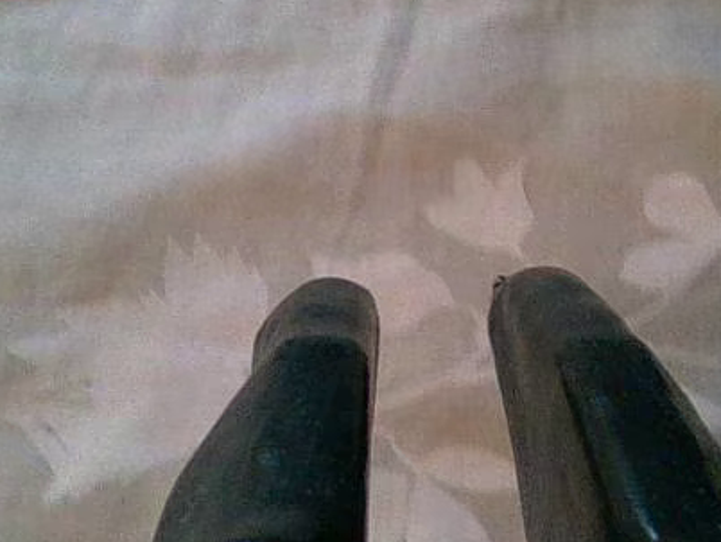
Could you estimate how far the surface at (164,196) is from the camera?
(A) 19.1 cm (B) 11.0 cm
(A)
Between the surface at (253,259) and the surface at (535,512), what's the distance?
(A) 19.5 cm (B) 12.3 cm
(B)
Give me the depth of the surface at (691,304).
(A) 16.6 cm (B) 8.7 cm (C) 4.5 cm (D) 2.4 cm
(A)
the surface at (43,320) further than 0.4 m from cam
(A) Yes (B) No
(B)
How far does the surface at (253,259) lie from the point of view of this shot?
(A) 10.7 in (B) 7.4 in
(B)
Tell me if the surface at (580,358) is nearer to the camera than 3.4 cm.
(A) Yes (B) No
(B)
